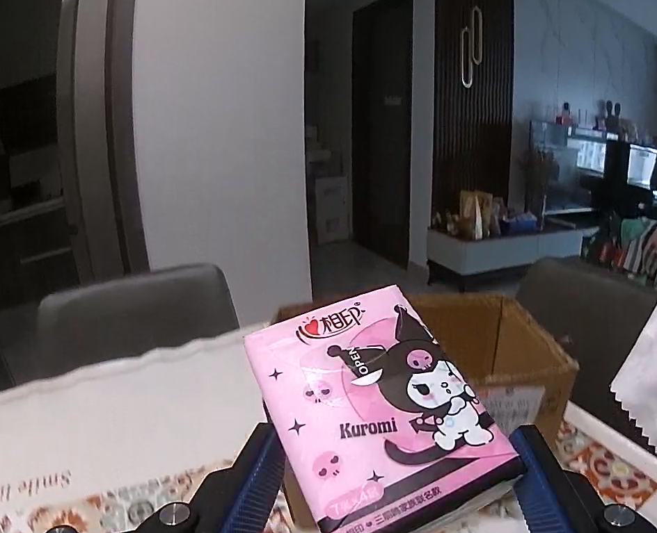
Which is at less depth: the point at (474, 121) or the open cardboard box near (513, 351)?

open cardboard box near (513, 351)

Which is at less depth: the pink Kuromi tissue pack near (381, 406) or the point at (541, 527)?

point at (541, 527)

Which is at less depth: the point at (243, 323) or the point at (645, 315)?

point at (645, 315)

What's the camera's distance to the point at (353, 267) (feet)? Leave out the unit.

10.5

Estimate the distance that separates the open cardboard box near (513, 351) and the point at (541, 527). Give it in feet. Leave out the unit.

1.1

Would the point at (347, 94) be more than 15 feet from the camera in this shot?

No.

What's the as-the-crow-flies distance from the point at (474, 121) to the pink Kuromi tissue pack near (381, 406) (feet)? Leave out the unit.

9.2

